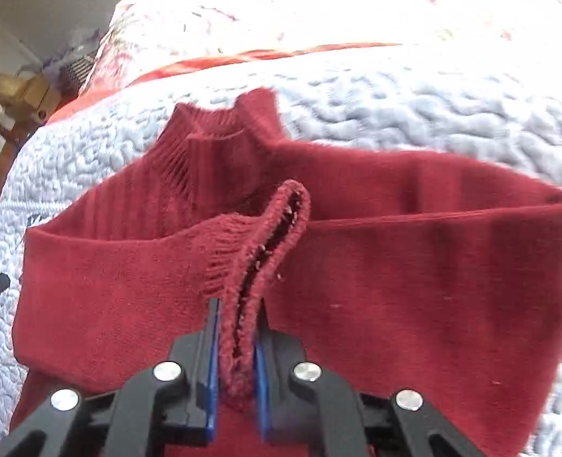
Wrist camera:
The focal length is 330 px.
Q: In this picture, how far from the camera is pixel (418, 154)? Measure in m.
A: 0.197m.
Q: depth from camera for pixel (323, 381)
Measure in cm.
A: Around 7.2cm.
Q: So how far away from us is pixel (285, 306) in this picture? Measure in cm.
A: It's 20.0cm away.
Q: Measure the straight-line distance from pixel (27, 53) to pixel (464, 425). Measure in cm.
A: Straight line: 295.9cm.
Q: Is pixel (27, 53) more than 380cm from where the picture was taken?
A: No.
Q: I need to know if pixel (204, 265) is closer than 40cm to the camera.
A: Yes.
